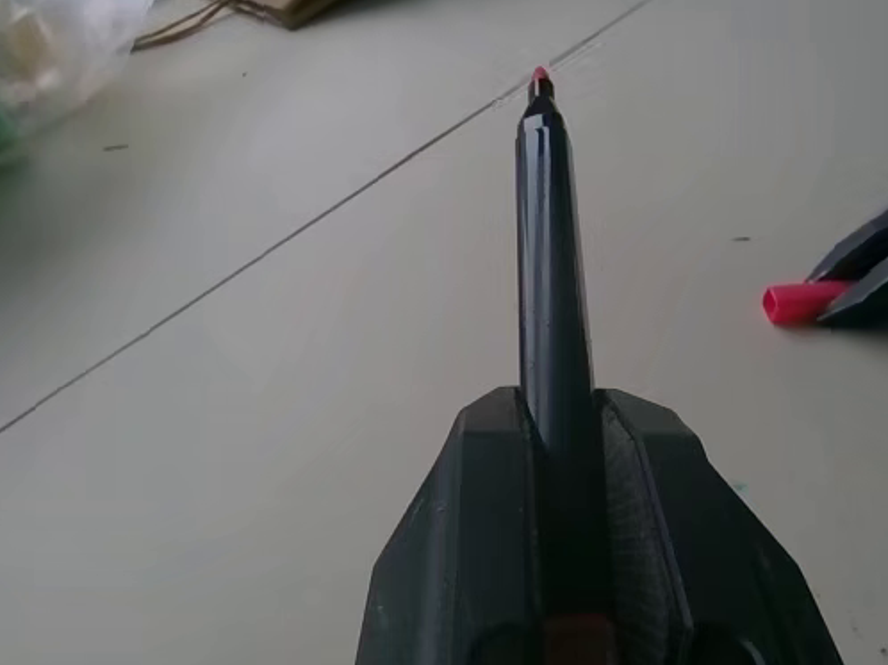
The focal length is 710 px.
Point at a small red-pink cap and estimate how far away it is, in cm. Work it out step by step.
Pixel: (796, 303)
Endpoints: (764, 307), (833, 301)
Size in the image = sqrt((833 - 764)^2 + (307 - 301)^2) = 69 px
Real size: about 2.2 cm
Distance from the camera = focal length * real size / size in the image = 710 * 2.2 / 69 = 22.6 cm
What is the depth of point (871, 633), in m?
0.17
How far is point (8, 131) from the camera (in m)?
0.32
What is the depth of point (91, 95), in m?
0.37
